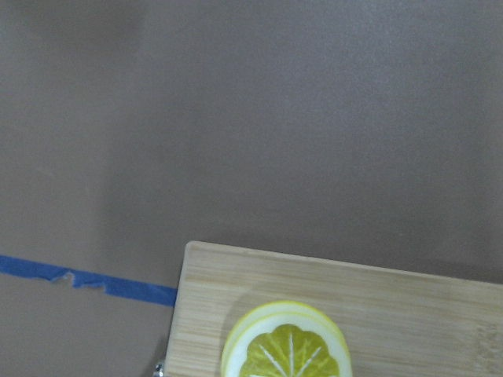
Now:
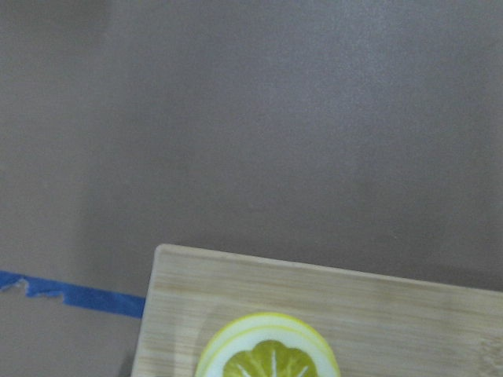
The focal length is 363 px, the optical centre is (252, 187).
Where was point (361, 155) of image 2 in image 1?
[369, 160]
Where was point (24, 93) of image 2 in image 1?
[67, 108]
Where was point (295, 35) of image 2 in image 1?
[308, 51]
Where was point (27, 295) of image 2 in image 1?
[73, 286]
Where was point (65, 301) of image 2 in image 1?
[106, 292]
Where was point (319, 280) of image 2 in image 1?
[331, 273]
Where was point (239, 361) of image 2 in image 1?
[261, 342]
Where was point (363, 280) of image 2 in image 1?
[370, 273]
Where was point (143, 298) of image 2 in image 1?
[174, 288]
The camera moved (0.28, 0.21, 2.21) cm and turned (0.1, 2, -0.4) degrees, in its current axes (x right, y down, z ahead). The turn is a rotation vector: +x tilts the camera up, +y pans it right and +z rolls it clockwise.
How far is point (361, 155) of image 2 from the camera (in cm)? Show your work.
Match in image 1: (369, 160)
Lens distortion: small
Without the rotation = (369, 160) rotated by (-0.1, -2, 0.4) degrees = (355, 162)
Disparity in y = 162 - 155 = 7 px, too small to triangulate
Depth by eye ≈ 19.6 cm
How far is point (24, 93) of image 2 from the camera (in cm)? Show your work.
Match in image 1: (67, 108)
Lens distortion: small
Without the rotation = (67, 108) rotated by (-0.1, -2, 0.4) degrees = (51, 106)
Disparity in x = 51 - 24 = 27 px
Pixels from centre = 51 - 252 = -201 px
Depth = (focal length · move right - pixels from centre · move ahead) / disparity = (363 · 0.28 - (-201) · 2.21) / 27 = (101.64 - (-444.21)) / 27 = 545.85 / 27 = 20.2 cm
